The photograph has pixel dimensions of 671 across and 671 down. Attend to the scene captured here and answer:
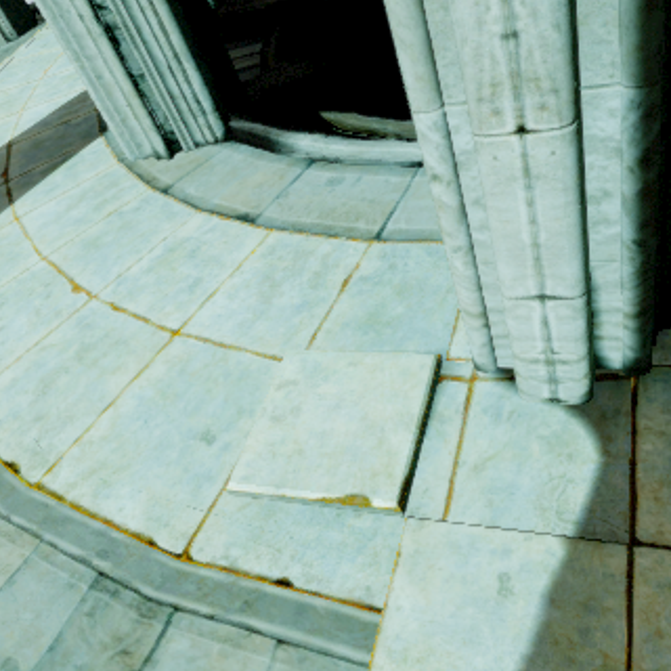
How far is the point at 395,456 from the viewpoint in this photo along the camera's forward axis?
2.71m

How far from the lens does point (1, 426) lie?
372cm

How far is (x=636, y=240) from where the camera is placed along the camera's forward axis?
221 centimetres

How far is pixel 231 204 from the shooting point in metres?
4.62

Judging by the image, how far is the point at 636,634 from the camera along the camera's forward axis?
204cm

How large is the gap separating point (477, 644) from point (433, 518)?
50 cm

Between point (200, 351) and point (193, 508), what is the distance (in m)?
0.99

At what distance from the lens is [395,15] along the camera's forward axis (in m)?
1.91

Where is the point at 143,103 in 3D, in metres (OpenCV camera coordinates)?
(-1.43, -1.73, 5.07)

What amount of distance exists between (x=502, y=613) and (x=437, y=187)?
1.45 meters

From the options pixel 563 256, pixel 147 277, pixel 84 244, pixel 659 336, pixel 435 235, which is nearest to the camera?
pixel 563 256

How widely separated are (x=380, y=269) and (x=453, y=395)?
101 centimetres

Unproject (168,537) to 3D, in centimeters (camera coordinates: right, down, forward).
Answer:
(-70, 86, 287)

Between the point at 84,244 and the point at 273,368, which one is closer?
the point at 273,368

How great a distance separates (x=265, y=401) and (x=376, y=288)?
2.92 feet

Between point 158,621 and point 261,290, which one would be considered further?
point 261,290

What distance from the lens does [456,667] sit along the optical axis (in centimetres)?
214

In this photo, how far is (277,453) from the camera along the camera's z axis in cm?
291

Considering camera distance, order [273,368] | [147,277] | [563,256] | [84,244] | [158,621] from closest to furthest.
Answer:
[563,256] < [158,621] < [273,368] < [147,277] < [84,244]

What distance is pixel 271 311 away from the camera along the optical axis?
12.1 ft

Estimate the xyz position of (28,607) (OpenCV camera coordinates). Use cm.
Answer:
(-128, 114, 284)

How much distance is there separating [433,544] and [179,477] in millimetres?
1248

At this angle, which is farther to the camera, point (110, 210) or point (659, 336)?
point (110, 210)
